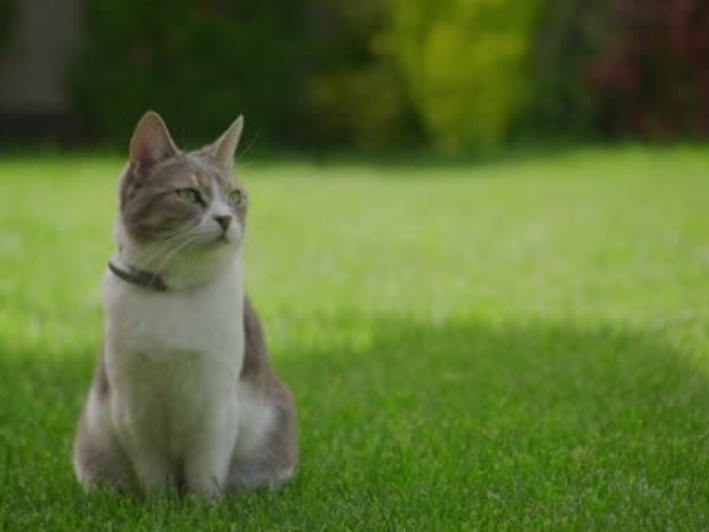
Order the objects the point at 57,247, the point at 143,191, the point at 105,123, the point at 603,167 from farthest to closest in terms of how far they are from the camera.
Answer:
1. the point at 105,123
2. the point at 603,167
3. the point at 57,247
4. the point at 143,191

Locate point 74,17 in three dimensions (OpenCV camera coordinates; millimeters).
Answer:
(-3181, -2820, 11900)

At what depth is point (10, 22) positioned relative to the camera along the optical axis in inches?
445

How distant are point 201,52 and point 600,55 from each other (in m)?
4.42

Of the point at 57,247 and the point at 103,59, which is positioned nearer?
the point at 57,247

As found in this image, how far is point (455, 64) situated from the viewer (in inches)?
444

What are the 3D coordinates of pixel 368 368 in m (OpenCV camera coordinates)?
(0.05, 0.40, 4.12)

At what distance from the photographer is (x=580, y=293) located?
5.25 metres

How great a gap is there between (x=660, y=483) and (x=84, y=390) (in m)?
2.05

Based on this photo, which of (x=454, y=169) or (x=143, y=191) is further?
(x=454, y=169)

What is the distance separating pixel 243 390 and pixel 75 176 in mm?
6425

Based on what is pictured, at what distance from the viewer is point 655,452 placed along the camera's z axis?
120 inches

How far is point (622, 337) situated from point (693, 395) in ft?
2.72

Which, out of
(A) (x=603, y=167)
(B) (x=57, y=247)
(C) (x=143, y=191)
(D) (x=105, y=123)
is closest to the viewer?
(C) (x=143, y=191)

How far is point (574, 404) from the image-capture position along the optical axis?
358 cm

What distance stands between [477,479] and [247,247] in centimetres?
355

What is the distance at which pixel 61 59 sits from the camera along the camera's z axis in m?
11.9

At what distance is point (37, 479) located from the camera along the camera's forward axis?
2878 millimetres

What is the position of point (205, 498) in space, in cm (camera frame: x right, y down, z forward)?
(-38, 59, 266)

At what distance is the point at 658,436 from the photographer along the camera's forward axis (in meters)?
3.21

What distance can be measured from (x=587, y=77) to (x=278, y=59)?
11.0 feet

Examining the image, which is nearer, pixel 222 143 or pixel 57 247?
pixel 222 143

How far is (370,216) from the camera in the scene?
24.3 ft
